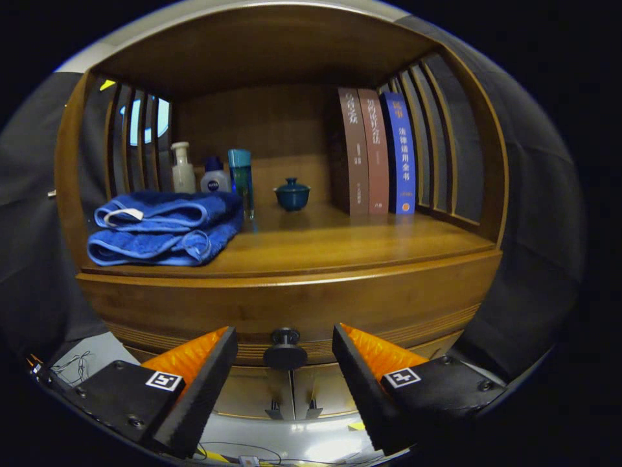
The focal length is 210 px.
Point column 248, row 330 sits 17.1 cm from the camera.
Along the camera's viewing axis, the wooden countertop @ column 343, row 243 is 23.1 cm out.
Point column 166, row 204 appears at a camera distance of 20.9 cm.
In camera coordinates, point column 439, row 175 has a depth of 31.3 cm.
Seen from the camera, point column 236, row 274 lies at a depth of 16.9 cm.
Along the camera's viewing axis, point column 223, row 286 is 15.6 cm out.
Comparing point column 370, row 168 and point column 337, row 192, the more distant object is point column 337, row 192.
